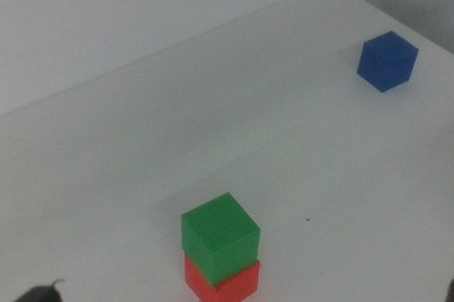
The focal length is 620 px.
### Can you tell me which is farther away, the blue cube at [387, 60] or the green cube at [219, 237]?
blue cube

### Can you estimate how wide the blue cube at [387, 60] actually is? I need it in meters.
0.074

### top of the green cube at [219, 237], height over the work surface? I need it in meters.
0.112

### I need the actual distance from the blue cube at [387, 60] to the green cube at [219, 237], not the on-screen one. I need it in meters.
0.380

